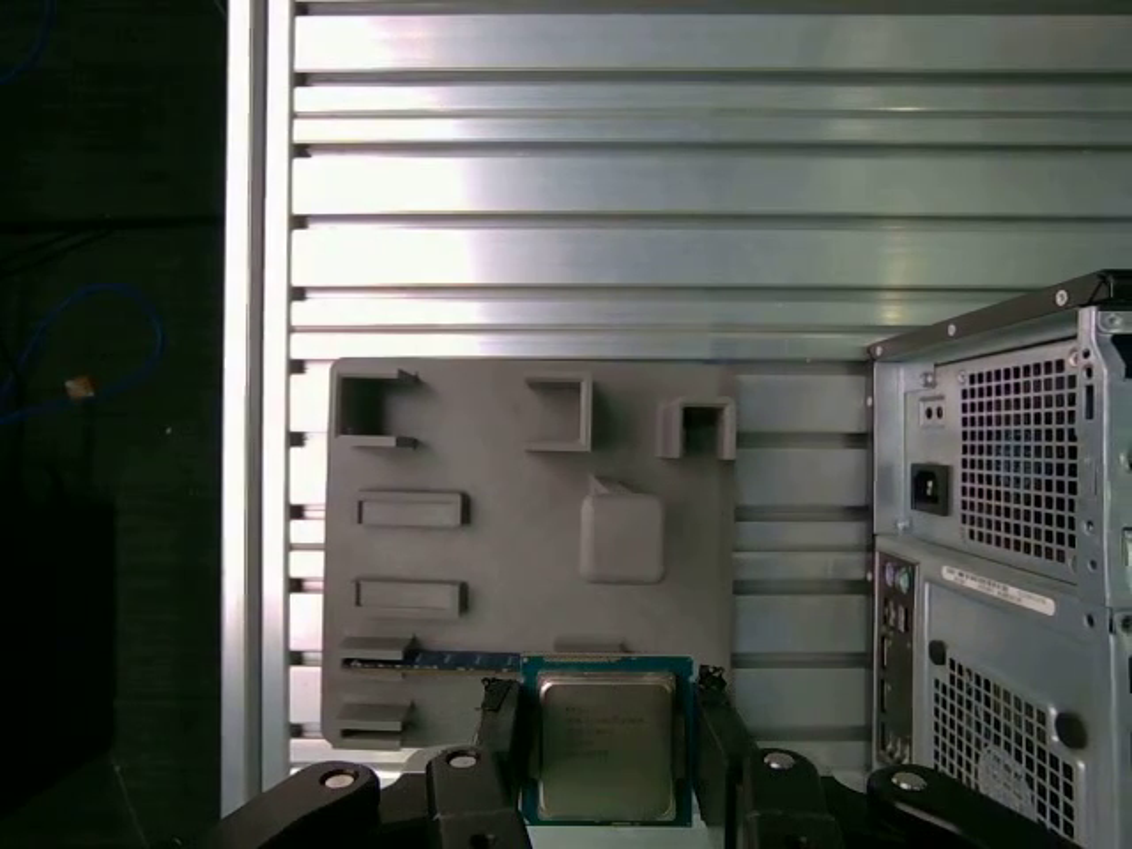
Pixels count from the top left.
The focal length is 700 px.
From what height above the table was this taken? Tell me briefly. The camera is at 378 millimeters.
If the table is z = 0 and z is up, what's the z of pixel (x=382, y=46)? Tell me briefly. Its height is 0 millimeters.
